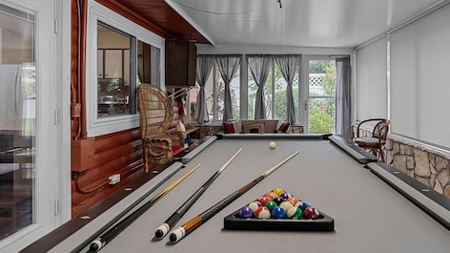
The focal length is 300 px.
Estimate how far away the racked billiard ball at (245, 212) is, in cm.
115.9
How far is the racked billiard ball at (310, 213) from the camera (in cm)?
114.0
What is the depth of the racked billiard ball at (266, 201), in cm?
128.2
